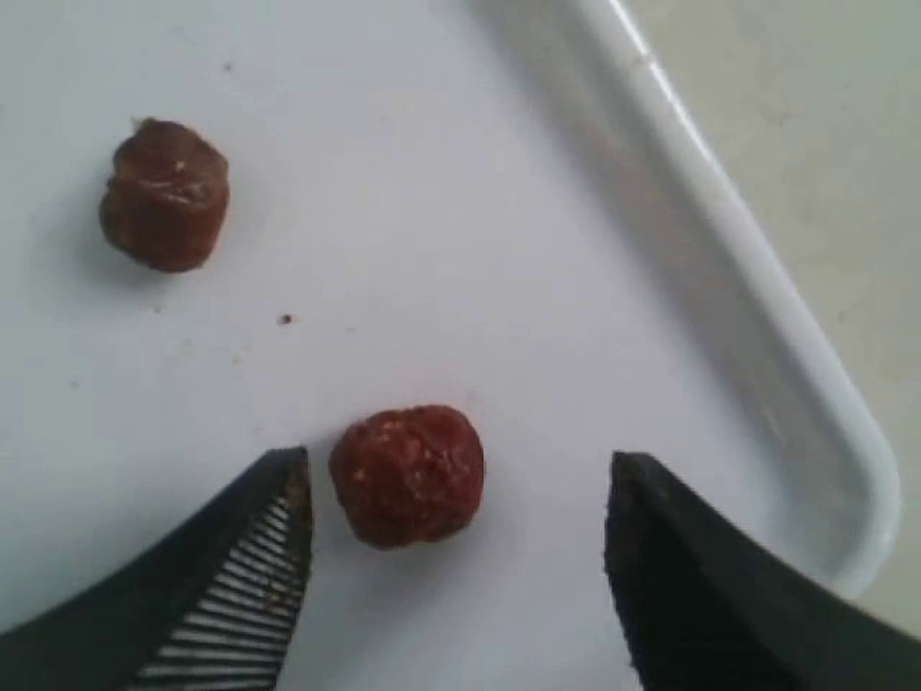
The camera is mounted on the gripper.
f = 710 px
move needed by the fingertips to reach the white tray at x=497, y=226, gripper frame

right 6 millimetres; up 40 millimetres; forward 30 millimetres

